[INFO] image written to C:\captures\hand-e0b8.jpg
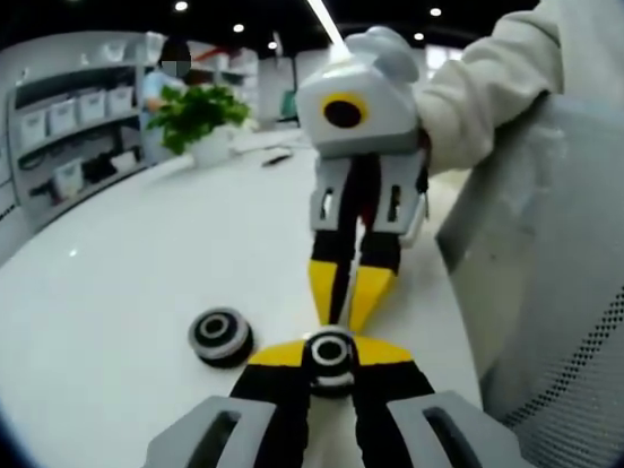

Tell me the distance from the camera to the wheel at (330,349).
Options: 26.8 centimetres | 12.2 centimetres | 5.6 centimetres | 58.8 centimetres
12.2 centimetres
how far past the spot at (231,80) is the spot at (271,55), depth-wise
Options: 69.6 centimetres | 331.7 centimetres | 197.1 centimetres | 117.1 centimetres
69.6 centimetres
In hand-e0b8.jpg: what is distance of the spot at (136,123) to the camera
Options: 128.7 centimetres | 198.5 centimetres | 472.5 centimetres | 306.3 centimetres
198.5 centimetres
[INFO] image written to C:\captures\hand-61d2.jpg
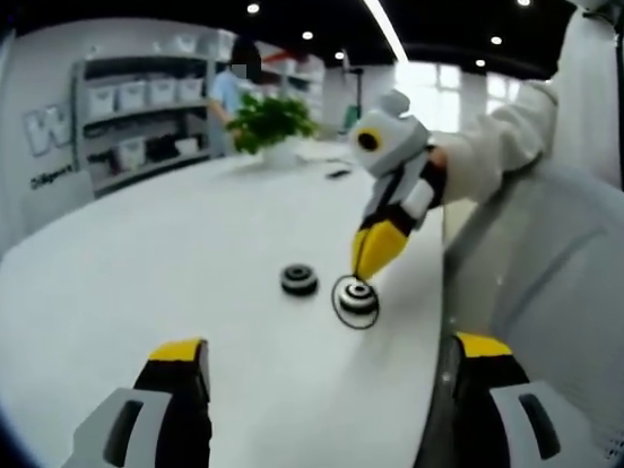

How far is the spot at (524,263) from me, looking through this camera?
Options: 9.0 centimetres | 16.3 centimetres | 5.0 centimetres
16.3 centimetres
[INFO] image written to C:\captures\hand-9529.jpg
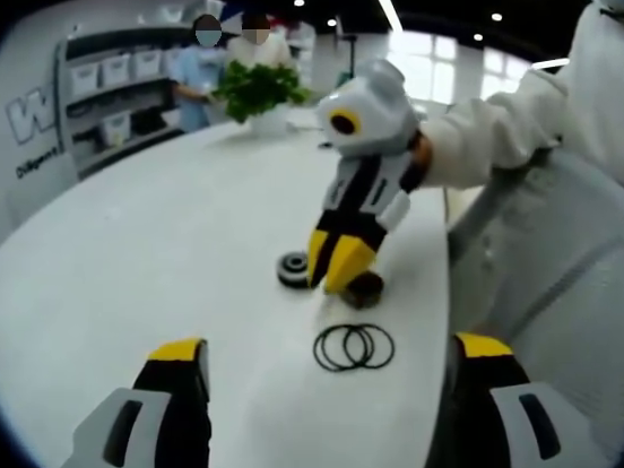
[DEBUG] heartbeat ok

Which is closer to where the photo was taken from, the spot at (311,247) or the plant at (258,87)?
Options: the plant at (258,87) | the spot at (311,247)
the spot at (311,247)
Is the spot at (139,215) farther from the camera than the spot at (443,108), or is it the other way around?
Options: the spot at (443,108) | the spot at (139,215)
the spot at (443,108)
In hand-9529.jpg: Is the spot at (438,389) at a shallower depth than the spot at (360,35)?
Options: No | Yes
Yes
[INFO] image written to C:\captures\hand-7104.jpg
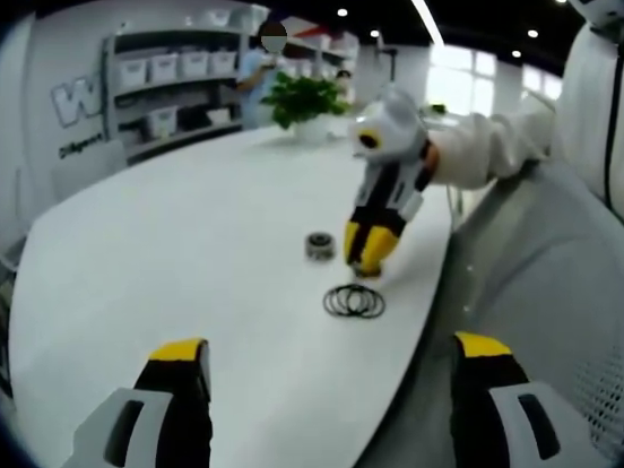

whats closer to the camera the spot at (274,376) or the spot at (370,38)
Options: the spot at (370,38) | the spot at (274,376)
the spot at (274,376)
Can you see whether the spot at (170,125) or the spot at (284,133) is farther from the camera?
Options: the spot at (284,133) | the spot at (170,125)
the spot at (170,125)
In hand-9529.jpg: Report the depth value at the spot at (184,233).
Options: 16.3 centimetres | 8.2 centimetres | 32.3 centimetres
32.3 centimetres
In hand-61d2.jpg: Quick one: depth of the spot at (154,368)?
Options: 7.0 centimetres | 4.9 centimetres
7.0 centimetres
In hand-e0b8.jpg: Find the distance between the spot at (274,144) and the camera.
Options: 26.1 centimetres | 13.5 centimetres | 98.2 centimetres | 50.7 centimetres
98.2 centimetres
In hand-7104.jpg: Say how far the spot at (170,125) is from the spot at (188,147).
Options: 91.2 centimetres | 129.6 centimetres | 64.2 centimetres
129.6 centimetres
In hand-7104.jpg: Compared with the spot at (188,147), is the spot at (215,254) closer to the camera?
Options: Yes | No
Yes
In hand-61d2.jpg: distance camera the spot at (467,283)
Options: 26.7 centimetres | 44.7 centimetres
26.7 centimetres
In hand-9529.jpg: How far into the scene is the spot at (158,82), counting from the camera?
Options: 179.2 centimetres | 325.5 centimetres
179.2 centimetres
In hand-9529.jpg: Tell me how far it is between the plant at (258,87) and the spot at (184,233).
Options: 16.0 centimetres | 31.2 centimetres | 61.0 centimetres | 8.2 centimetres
61.0 centimetres
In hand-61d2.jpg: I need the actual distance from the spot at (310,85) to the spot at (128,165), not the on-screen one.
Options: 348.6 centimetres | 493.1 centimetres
348.6 centimetres
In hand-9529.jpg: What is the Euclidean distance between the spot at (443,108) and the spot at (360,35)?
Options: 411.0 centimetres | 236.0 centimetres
236.0 centimetres
